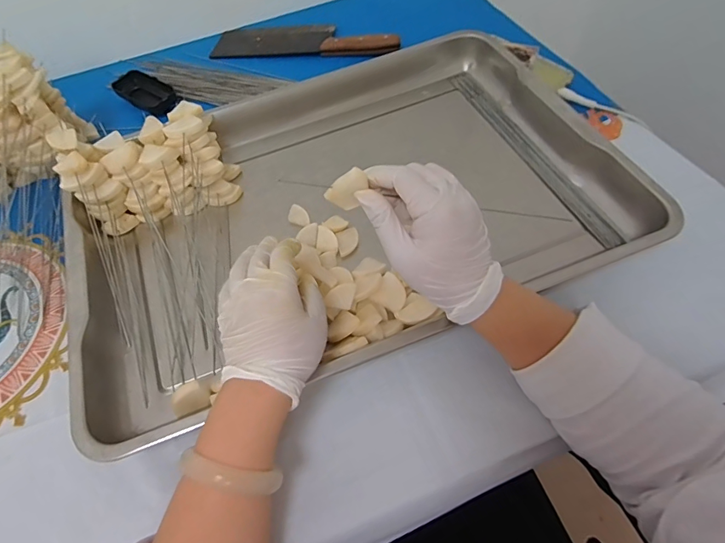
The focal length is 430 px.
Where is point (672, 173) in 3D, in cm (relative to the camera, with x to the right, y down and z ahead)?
(36.9, -11.7, 54.2)

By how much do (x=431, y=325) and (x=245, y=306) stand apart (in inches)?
6.53

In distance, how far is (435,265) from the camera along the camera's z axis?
1.055 ft

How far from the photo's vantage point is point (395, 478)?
365 millimetres

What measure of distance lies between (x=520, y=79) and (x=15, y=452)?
68.8cm

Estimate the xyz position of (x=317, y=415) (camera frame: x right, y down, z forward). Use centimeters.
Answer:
(-4.1, 12.9, 38.0)

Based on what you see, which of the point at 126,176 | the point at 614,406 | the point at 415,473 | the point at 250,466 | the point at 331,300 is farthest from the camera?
the point at 126,176

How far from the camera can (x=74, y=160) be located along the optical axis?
0.43 metres

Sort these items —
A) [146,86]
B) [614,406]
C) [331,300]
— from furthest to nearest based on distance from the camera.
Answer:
[146,86] > [331,300] > [614,406]

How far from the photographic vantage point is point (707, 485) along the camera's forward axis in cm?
29.1

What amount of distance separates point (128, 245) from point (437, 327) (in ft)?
1.22

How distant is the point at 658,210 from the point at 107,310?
55.6 centimetres

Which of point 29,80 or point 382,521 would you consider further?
point 29,80

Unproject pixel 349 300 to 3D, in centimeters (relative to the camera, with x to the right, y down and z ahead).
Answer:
(-1.3, 2.9, 42.2)

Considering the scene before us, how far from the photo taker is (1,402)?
1.295 ft

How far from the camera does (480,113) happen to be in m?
0.59

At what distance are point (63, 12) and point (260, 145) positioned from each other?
0.44 metres

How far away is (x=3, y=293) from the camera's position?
457mm

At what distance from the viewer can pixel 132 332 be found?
42.6cm

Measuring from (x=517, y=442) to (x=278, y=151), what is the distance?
0.44 m

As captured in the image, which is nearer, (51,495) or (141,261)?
(51,495)

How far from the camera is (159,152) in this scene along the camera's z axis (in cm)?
46.6

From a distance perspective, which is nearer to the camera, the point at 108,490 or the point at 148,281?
the point at 108,490
